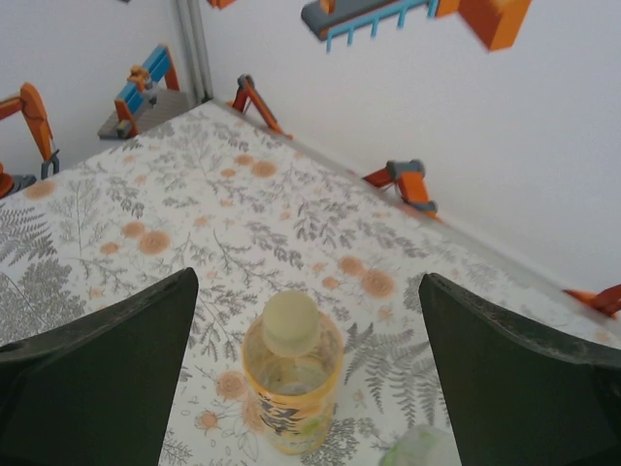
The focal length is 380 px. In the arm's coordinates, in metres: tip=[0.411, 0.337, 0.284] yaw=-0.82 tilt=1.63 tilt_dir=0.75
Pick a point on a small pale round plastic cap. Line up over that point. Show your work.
Small pale round plastic cap: at (289, 313)
Spot straight below the gripper: (303, 382)
Offset right in the image ≈ -0.008 m
Offset up in the image ≈ 0.015 m
Image right, in the arm's axes = (cos(yaw), sin(yaw)) = (cos(-0.82), sin(-0.82)) = (0.682, -0.731)
Image up, in the arm's axes = (-sin(yaw), cos(yaw)) = (0.731, 0.682)
Move = offset right × image right + offset up × image up = -0.008 × (0.682, -0.731) + 0.015 × (0.731, 0.682) = (0.006, 0.016) m
Target = tip + move = (0.411, 0.337) + (0.006, 0.016) = (0.417, 0.353) m
Distance to move = √(0.006² + 0.016²) = 0.017 m
Lined up to begin with (within 0.02 m)? 0.017 < 0.02, so yes
